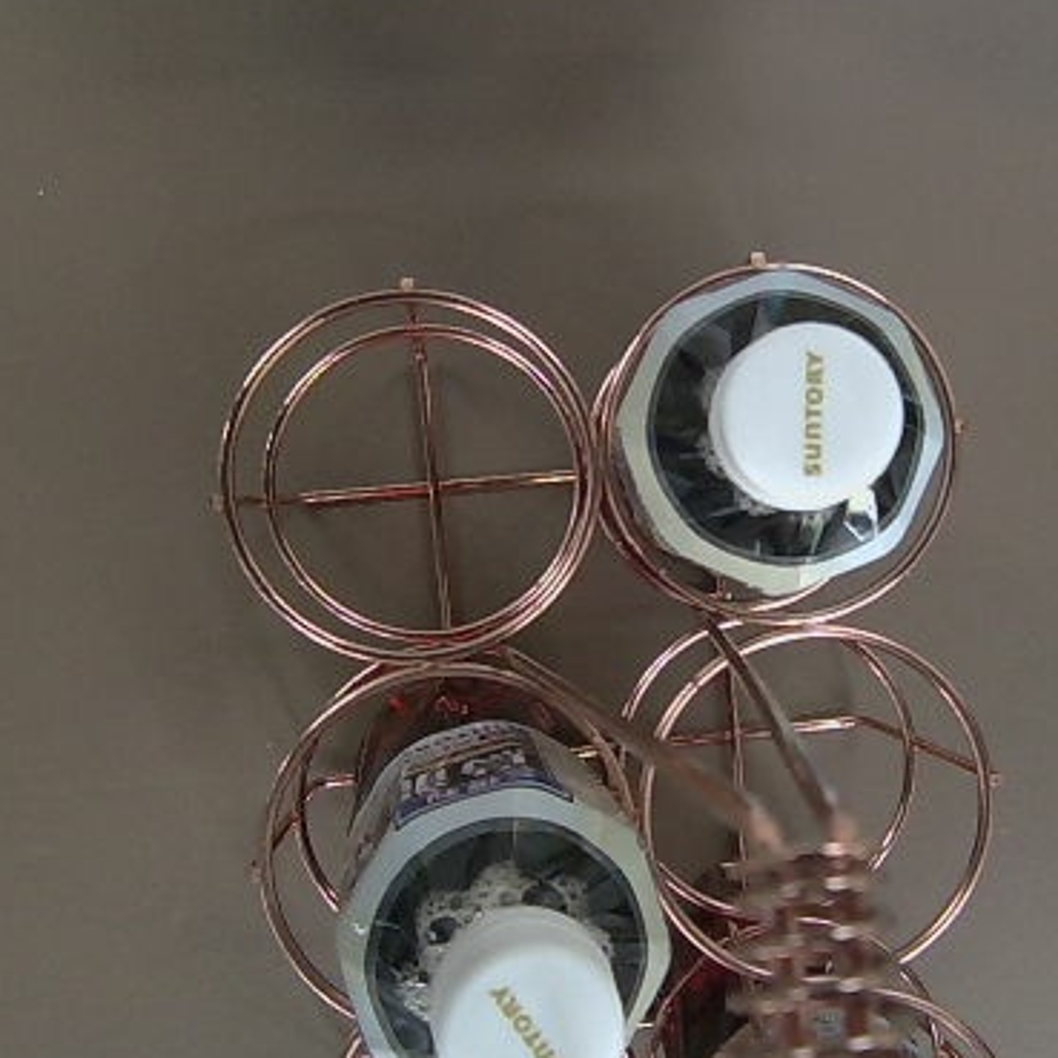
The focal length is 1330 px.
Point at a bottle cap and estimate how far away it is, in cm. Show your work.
Position in the image: (807, 408)
Edge pixels: (709, 415), (901, 415)
Size in pixels = 901 - 709 = 192 px
True size ≈ 3.1 cm
Depth = focal length · true size / size in pixels = 1330 · 3.1 / 192 = 21.5 cm
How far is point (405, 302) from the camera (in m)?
0.417
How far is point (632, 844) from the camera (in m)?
0.254
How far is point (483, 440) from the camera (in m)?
0.423
